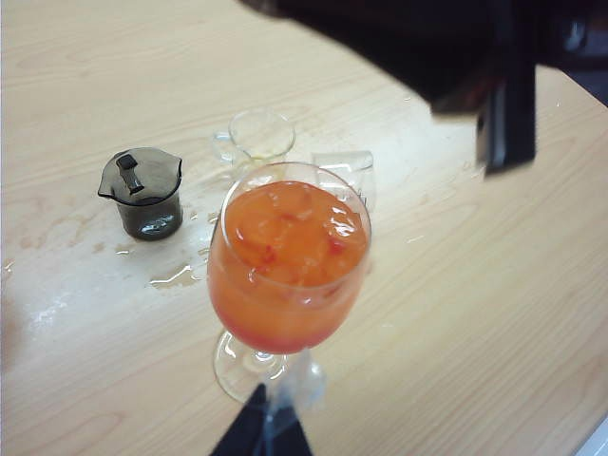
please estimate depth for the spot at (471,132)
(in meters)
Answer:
0.538 m.
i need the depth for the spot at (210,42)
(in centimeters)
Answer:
54.3 cm.
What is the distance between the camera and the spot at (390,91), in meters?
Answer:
0.553 m.
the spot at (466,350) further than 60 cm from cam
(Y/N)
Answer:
N.
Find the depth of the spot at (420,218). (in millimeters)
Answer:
451 mm.
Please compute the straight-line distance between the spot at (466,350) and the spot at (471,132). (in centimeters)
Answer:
28.3 cm.
